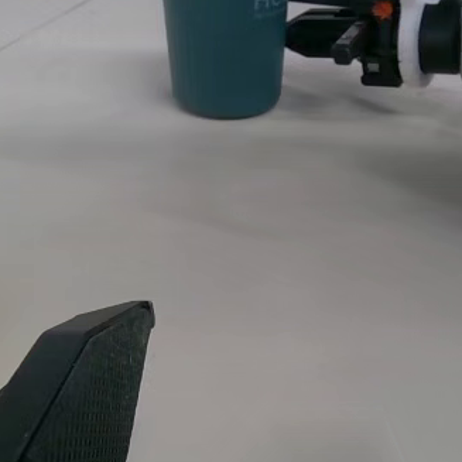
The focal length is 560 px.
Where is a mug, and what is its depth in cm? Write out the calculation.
Pixel: (223, 27)
Edges: (166, 29), (284, 29)
Size in pixels = 284 - 166 = 118 px
Real size ≈ 7.8 cm
Depth = focal length · real size / size in pixels = 560 · 7.8 / 118 = 37.0 cm
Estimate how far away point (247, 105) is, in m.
0.382
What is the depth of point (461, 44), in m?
0.345
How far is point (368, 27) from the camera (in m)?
0.376
